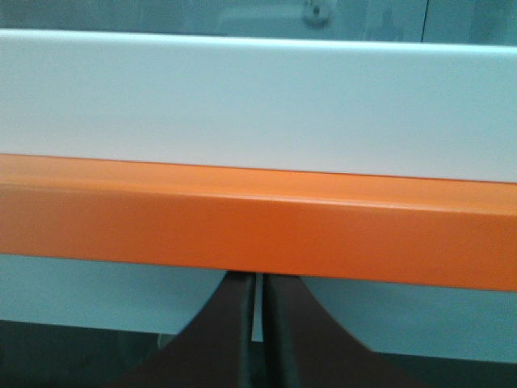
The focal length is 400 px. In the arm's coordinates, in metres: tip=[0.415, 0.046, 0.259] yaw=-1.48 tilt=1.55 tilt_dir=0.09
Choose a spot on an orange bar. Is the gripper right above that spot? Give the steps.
Orange bar: at (437, 232)
Going straight down, the gripper lands at: (259, 281)
Offset right in the image ≈ 0.043 m
Offset up in the image ≈ -0.014 m (measured parallel to the ground, though from here the point appears above the landing spot)
Image right, in the arm's axes = (cos(yaw), sin(yaw)) = (cos(-1.48), sin(-1.48)) = (0.091, -0.996)
Image up, in the arm's axes = (-sin(yaw), cos(yaw)) = (0.996, 0.091)
Move = offset right · image right + offset up · image up = 0.043 · (0.091, -0.996) + (-0.014) · (0.996, 0.091) = (-0.010, -0.044) m
New position = tip + move = (0.415, 0.046) + (-0.010, -0.044) = (0.405, 0.002) m
Length of the move = √((-0.010)² + (-0.044)²) = 0.045 m
Lined up (within 0.02 m)? 0.045 ≥ 0.02, so no
